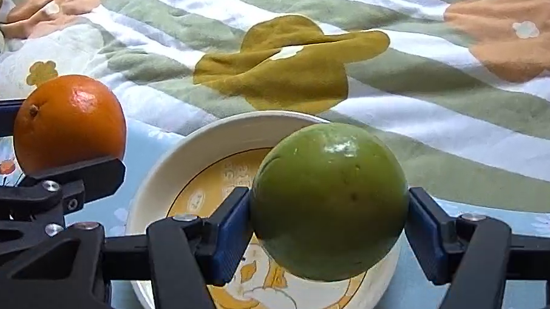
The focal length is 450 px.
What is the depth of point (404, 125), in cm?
61.7
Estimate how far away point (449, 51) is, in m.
0.685
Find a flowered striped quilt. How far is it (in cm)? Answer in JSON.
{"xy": [533, 59], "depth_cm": 67.3}
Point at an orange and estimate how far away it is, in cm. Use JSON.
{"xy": [71, 119], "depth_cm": 17.4}
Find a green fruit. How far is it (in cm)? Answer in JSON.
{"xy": [328, 191], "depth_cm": 11.4}
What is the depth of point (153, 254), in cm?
8.0
